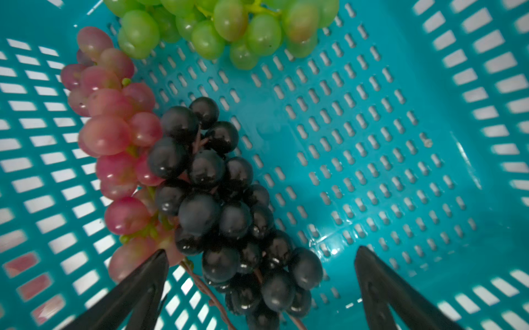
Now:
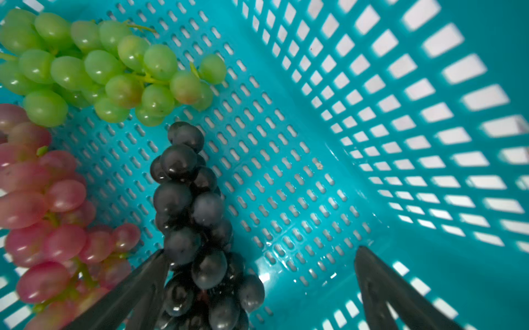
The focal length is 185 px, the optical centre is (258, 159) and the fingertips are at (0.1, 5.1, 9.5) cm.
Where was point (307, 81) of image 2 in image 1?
[454, 28]
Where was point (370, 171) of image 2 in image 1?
[508, 154]
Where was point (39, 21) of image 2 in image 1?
out of view
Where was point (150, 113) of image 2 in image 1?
[253, 48]
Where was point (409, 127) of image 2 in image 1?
out of view
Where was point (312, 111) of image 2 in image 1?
[438, 72]
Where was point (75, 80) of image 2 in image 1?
[177, 2]
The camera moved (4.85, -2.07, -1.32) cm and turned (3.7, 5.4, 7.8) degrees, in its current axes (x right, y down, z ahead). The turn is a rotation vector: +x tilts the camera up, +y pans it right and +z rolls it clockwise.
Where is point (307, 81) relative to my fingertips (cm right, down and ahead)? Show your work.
Match in image 1: (454, 28)
Lens distortion: small
Without the rotation = (454, 28) rotated by (-3.7, -5.4, -7.8) degrees = (397, 34)
Disparity in x = 397 - 307 = 90 px
Pixels from centre = 397 - 258 = 139 px
Depth = (focal length * move right - pixels from centre * move ahead) / disparity = (185 * 4.85 - 139 * (-1.32)) / 90 = (897.25 - (-183.48)) / 90 = 1080.73 / 90 = 12.0 cm
Right of the camera: about 3.2 cm
Down from the camera: about -4.7 cm
From the fingertips = (right, down, depth) - fingertips = (3.2, -4.7, 12.0) - (0.1, 5.1, 9.5) = (3.1, -9.8, 2.5) cm
Would closing now pinch that exact spot? no
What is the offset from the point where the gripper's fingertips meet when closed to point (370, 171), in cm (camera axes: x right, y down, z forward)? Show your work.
Match in image 1: (508, 154)
Lens distortion: small
Without the rotation = (508, 154) rotated by (-3.7, -5.4, -7.8) degrees = (461, 137)
Disparity in x = 461 - 370 = 91 px
Pixels from centre = 461 - 258 = 203 px
Depth = (focal length * move right - pixels from centre * move ahead) / disparity = (185 * 4.85 - 203 * (-1.32)) / 91 = (897.25 - (-267.96)) / 91 = 1165.21 / 91 = 12.8 cm
Right of the camera = (x - centre x) * depth / focal length = (370 - 258) * 12.8 / 185 = 7.7 cm
Down from the camera = (y - centre y) * depth / focal length = (171 - 159) * 12.8 / 185 = 0.8 cm
From the fingertips = (right, down, depth) - fingertips = (7.7, 0.8, 12.8) - (0.1, 5.1, 9.5) = (7.6, -4.3, 3.3) cm
Would closing now pinch that exact spot? no
